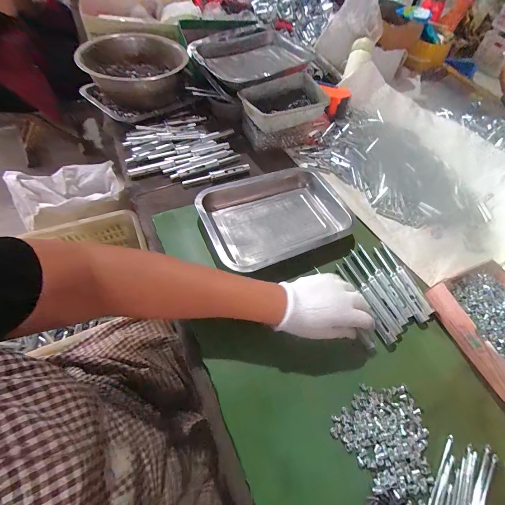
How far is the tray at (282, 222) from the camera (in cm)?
49.4
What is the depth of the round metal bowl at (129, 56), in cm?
63.8
